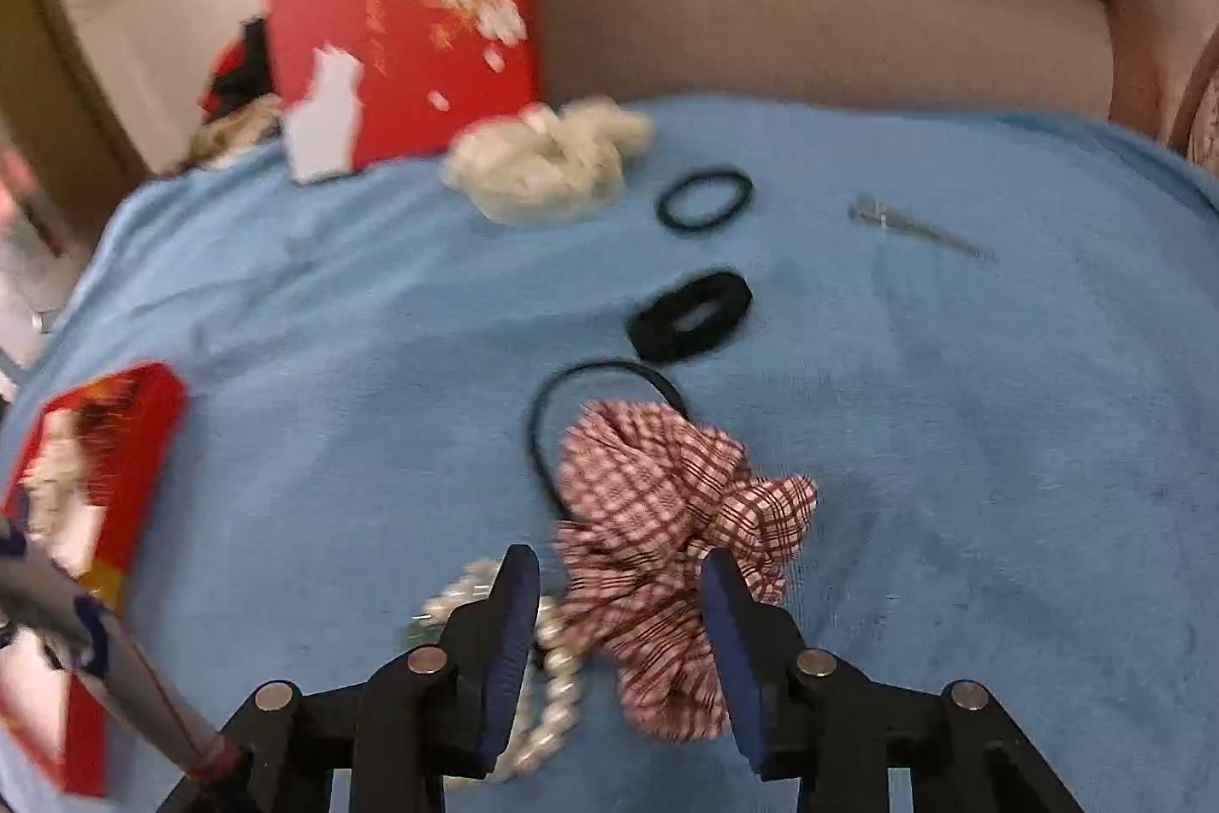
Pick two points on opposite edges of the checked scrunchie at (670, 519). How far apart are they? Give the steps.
True span ~ 7.2 cm
Edge pixels: (612, 659), (712, 428)
Span in pixels = sqrt((712 - 612)**2 + (659 - 428)**2) = 252 px
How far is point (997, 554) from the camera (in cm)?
14.4
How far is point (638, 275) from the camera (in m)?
0.237
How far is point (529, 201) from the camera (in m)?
0.269
